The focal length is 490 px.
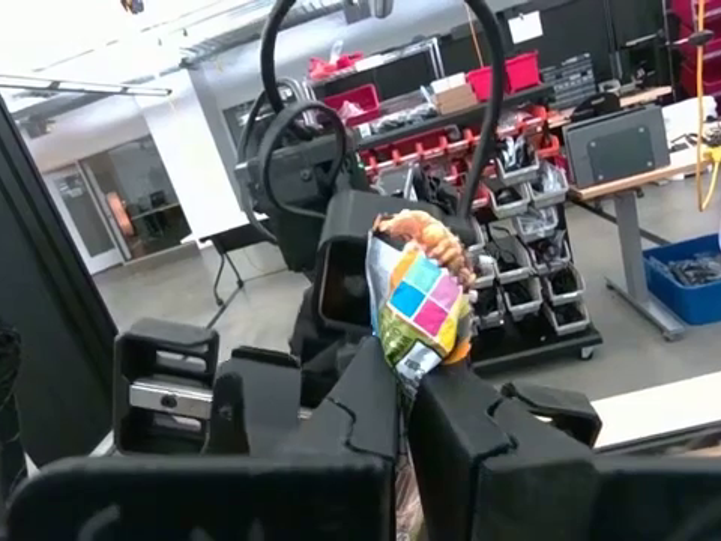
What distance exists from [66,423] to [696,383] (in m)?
2.784

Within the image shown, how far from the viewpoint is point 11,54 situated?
10.939 ft

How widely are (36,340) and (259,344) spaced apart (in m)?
1.267

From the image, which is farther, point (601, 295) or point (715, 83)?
point (715, 83)

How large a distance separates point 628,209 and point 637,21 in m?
2.431

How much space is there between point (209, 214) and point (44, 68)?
6.381 feet

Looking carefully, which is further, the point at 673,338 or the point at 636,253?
the point at 636,253

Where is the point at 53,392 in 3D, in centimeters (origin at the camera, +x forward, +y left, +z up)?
(246.3, 159.3, -63.4)

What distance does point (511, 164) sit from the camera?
1953 mm

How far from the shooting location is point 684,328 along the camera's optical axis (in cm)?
218.7

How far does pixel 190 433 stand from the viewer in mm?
195

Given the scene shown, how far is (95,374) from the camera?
0.525 metres

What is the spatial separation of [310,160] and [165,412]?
0.127 m

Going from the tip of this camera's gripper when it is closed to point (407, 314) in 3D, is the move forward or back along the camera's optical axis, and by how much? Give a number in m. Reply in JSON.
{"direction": "back", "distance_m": 0.018}

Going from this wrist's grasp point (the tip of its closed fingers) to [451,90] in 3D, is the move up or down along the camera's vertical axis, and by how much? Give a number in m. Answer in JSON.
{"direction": "up", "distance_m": 0.733}

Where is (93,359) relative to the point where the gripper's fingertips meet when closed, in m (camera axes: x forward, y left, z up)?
(0.410, 0.298, -0.078)

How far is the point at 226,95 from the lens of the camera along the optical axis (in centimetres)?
476.3

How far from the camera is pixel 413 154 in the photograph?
79.35 inches

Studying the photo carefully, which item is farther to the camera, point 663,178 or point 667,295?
point 667,295

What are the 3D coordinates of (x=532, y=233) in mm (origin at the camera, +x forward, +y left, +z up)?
(2034, -714, 153)

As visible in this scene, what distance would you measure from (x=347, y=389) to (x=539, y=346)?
2295 mm

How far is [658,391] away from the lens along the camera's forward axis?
0.704 m

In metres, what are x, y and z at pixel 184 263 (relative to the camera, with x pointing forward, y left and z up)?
(5.255, 1.928, 0.074)

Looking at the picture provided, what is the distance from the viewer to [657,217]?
3259mm

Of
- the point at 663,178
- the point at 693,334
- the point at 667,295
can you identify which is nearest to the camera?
the point at 663,178

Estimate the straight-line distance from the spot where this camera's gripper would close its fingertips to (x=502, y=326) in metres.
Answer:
2.264

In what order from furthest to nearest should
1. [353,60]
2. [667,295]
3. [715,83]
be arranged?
[715,83]
[353,60]
[667,295]
